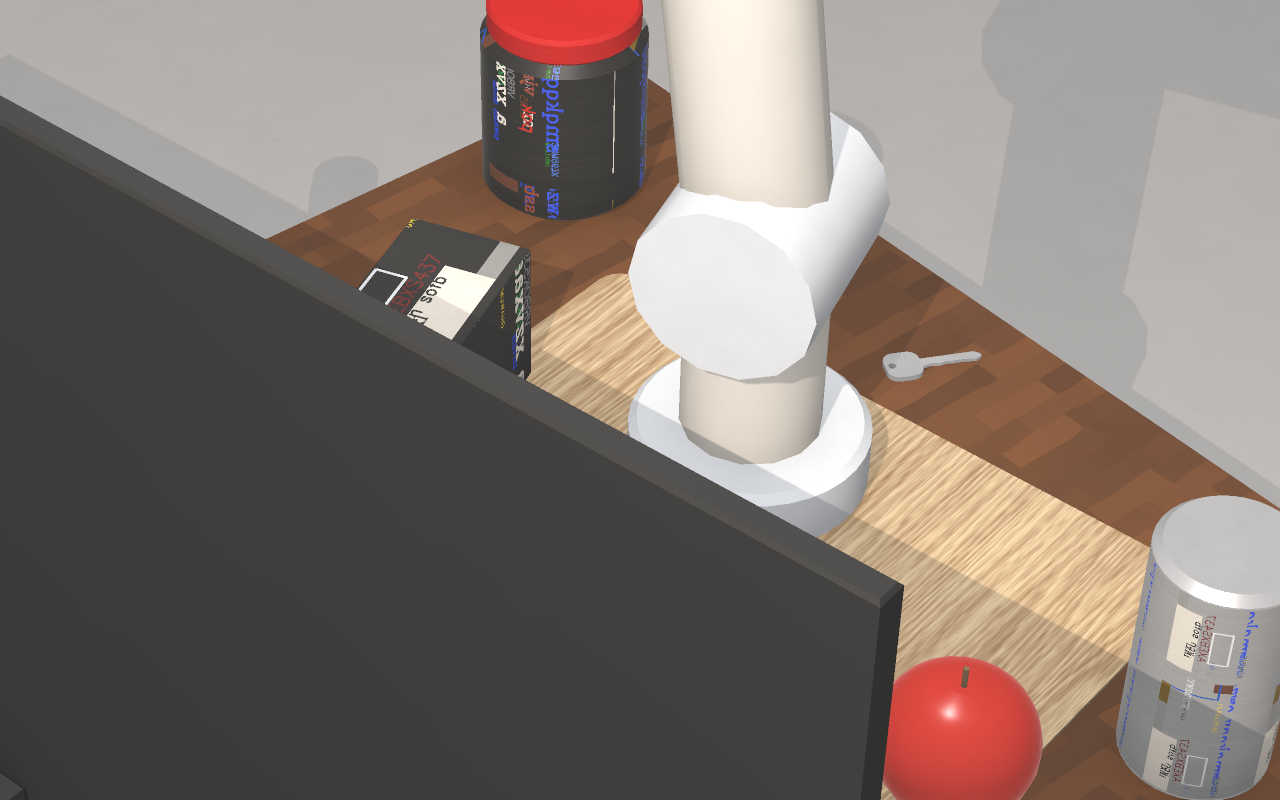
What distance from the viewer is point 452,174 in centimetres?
153.8

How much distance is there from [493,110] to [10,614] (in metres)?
0.73

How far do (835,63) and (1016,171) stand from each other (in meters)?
0.24

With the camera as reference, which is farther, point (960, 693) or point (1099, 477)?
point (1099, 477)

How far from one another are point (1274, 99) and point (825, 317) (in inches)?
67.37

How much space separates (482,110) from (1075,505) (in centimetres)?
38.2

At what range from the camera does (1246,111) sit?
2.83 metres

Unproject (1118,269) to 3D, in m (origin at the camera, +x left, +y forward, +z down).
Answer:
(-0.440, 2.630, -0.120)

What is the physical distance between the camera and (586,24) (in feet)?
4.75

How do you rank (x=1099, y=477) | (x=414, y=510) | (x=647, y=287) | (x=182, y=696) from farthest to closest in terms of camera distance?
(x=1099, y=477) → (x=647, y=287) → (x=182, y=696) → (x=414, y=510)

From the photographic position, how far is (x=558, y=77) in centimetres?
144.4

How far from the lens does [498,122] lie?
58.27 inches

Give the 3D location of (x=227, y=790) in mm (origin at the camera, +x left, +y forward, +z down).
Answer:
(109, 754, 103)

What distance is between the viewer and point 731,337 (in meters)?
1.25

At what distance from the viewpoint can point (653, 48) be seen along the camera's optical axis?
289.1 cm

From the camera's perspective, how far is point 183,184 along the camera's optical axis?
2.70 meters

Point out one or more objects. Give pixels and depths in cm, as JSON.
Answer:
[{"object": "jar", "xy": [564, 104], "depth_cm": 145.4}, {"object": "can", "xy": [1206, 651], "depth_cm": 114.9}]

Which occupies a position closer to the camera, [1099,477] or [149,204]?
[149,204]
